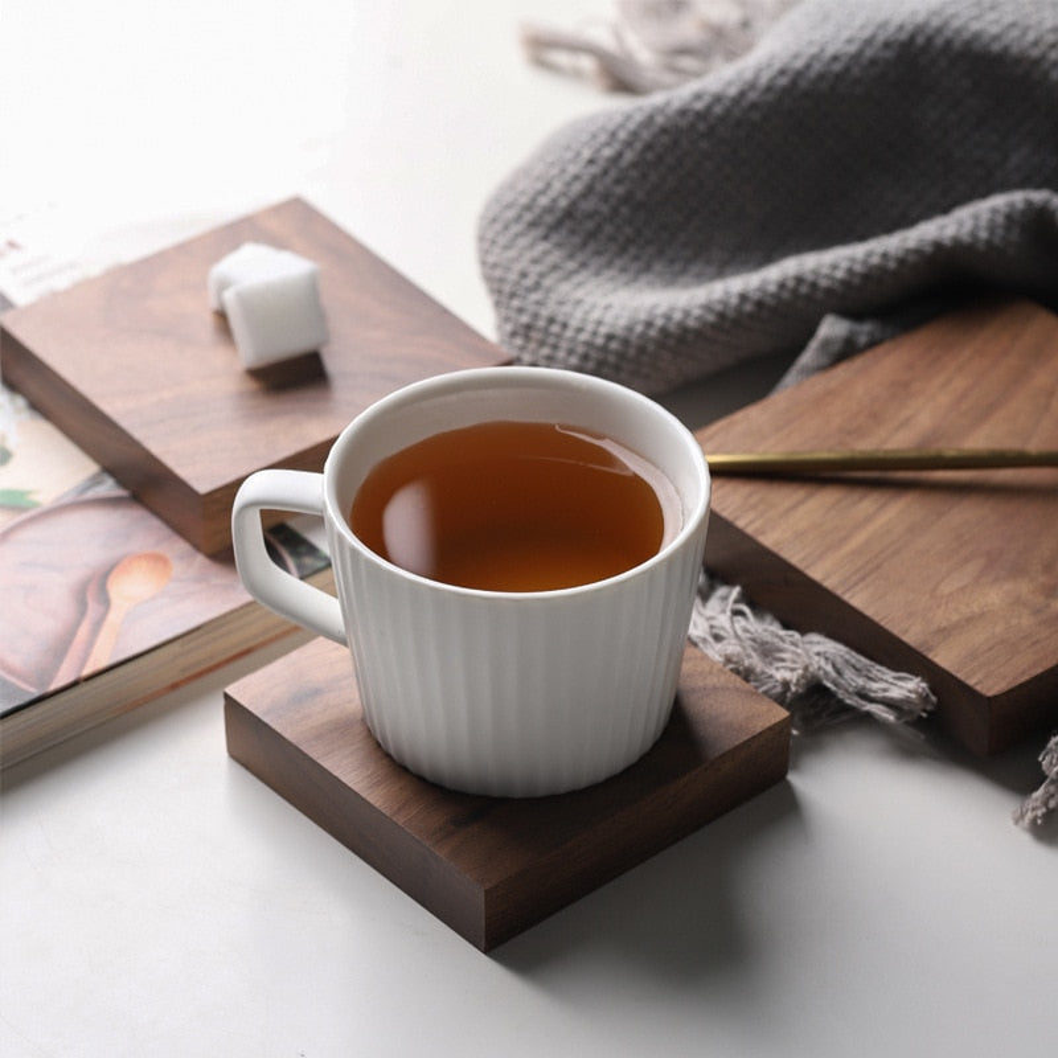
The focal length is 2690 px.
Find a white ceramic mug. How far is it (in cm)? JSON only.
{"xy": [478, 640], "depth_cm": 58.0}
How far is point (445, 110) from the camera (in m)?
0.918
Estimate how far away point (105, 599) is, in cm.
68.5
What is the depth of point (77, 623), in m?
0.678
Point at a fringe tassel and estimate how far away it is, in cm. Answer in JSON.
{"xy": [800, 665], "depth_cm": 67.0}
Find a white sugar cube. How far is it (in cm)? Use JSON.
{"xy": [269, 303], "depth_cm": 73.0}
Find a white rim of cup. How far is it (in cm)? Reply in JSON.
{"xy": [483, 384], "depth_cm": 62.2}
